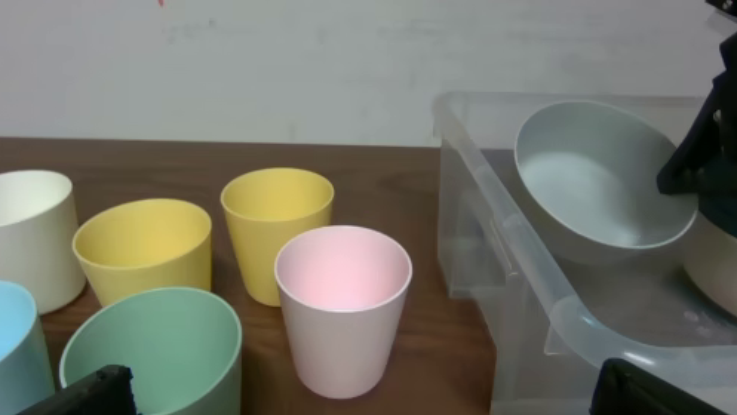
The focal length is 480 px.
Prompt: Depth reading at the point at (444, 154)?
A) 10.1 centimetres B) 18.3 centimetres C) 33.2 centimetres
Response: C) 33.2 centimetres

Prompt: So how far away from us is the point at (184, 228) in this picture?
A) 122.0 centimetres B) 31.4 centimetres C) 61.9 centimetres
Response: B) 31.4 centimetres

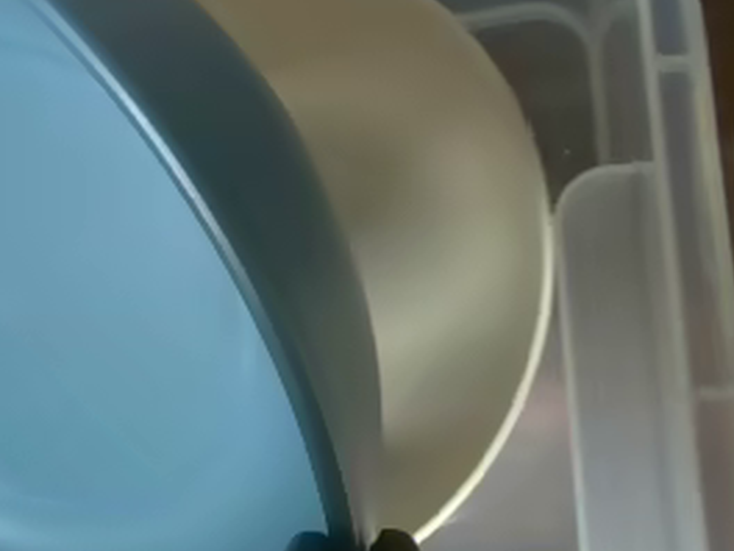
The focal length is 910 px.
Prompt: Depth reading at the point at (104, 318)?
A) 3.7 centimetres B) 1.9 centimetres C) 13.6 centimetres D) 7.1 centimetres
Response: C) 13.6 centimetres

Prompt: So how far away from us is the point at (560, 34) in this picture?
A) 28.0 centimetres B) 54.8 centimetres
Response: A) 28.0 centimetres

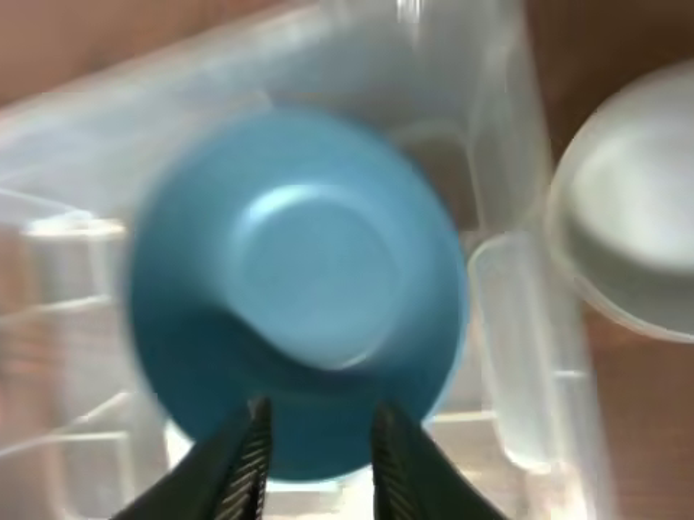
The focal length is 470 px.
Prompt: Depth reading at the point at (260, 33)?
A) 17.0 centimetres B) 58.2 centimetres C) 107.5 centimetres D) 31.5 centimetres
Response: D) 31.5 centimetres

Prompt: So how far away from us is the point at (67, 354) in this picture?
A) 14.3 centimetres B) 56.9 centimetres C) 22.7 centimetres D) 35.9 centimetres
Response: D) 35.9 centimetres

